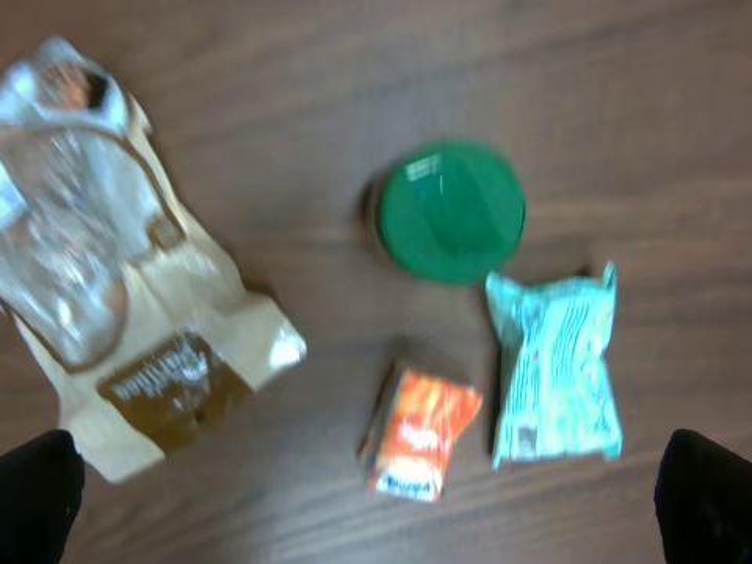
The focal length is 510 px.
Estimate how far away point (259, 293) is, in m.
0.313
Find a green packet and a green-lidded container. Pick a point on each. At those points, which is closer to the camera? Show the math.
Green packet: pixel (552, 318), depth ≈ 28.0 cm
Green-lidded container: pixel (451, 204), depth ≈ 22.5 cm
Depths: 22.5 < 28.0
Closer: green-lidded container
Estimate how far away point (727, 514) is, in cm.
7.3
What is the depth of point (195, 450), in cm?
32.5
